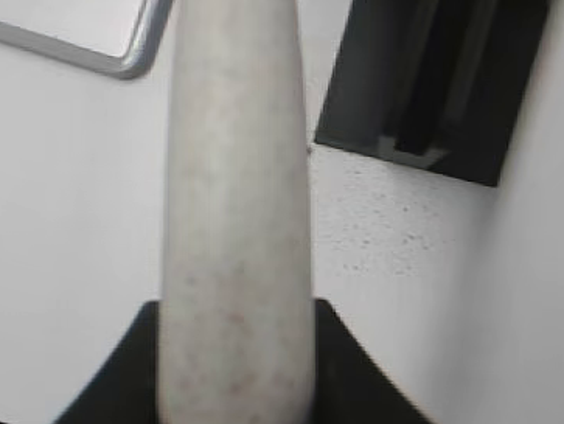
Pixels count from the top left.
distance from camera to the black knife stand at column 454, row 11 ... 8 inches.
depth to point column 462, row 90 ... 8 inches.
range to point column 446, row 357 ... 13 inches.
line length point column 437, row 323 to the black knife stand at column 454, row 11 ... 6 inches.
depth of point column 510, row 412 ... 13 inches.
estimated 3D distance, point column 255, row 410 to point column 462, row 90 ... 6 inches.
